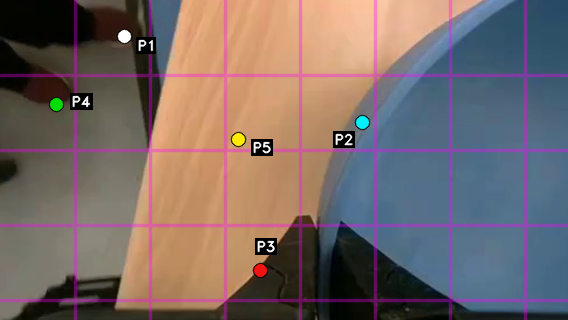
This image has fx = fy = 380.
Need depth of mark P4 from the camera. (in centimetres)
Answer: 113.1 centimetres
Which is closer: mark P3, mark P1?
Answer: mark P3
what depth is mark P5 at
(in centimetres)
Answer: 17.6 centimetres
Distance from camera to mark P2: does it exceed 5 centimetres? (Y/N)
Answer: Y
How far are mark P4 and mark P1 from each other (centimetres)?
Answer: 30.6 centimetres
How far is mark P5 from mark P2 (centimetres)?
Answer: 9.4 centimetres
